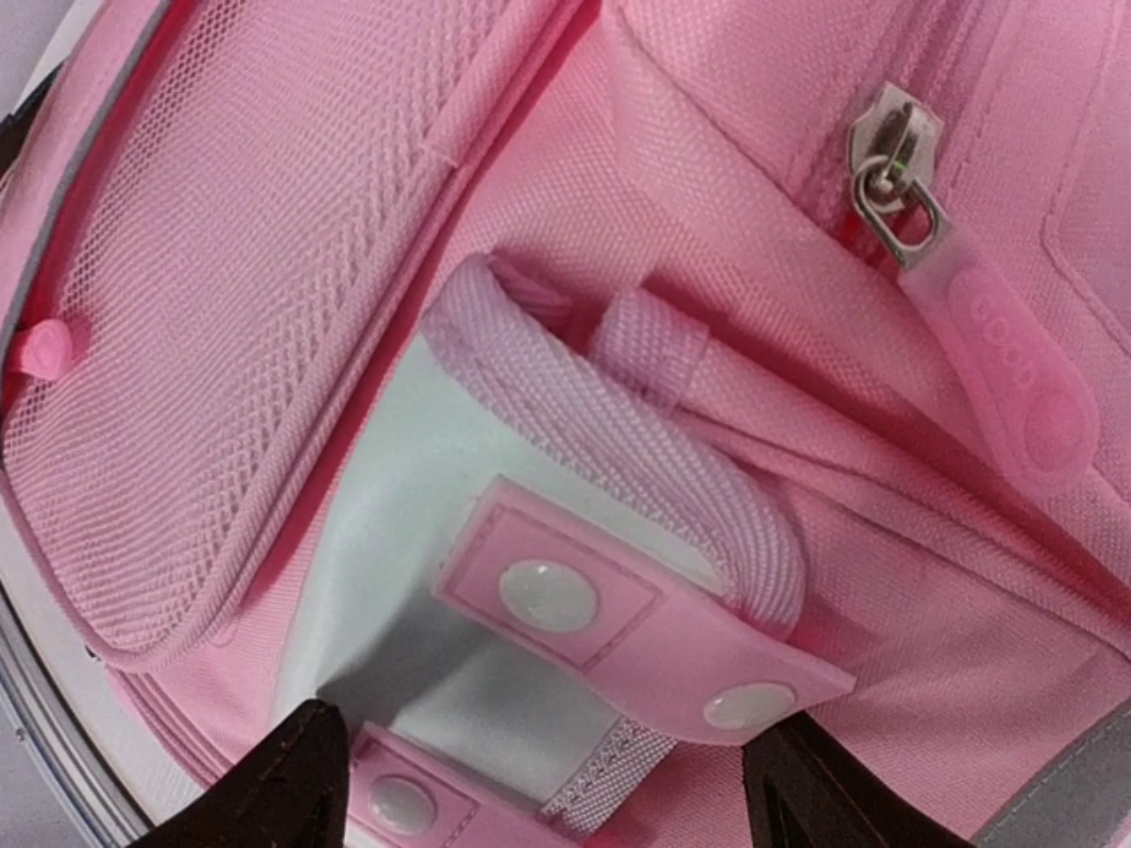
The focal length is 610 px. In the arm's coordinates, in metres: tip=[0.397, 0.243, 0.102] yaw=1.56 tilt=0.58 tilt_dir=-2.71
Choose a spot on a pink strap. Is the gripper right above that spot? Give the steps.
Pink strap: pixel (559, 587)
Going straight down, the gripper lands at: (565, 729)
Gap right in the picture ≈ 0.002 m
Gap up in the picture ≈ 0.028 m
Picture right, in the arm's axes = (cos(yaw), sin(yaw)) = (cos(1.56), sin(1.56)) = (0.011, 1.000)
Picture up, in the arm's axes = (-sin(yaw), cos(yaw)) = (-1.000, 0.011)
Move = gap right * picture right + gap up * picture up = 0.002 * (0.011, 1.000) + 0.028 * (-1.000, 0.011) = (-0.028, 0.002) m
New position = tip + move = (0.397, 0.243) + (-0.028, 0.002) = (0.369, 0.245) m
Distance to move = sqrt((-0.028)^2 + 0.002^2) = 0.028 m
Lined up (within 0.02 m)? 0.028 >= 0.02, so no
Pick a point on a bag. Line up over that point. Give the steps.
Bag: pixel (578, 389)
Going straight down, the gripper lands at: (565, 729)
Gap right in the picture ≈ 0.005 m
Gap up in the picture ≈ 0.055 m
Picture right, in the arm's axes = (cos(yaw), sin(yaw)) = (cos(1.56), sin(1.56)) = (0.011, 1.000)
Picture up, in the arm's axes = (-sin(yaw), cos(yaw)) = (-1.000, 0.011)
Move = gap right * picture right + gap up * picture up = 0.005 * (0.011, 1.000) + 0.055 * (-1.000, 0.011) = (-0.055, 0.006) m
New position = tip + move = (0.397, 0.243) + (-0.055, 0.006) = (0.342, 0.249) m
Distance to move = sqrt((-0.055)^2 + 0.006^2) = 0.055 m
Already lined up (within 0.02 m)? 0.055 >= 0.02, so no
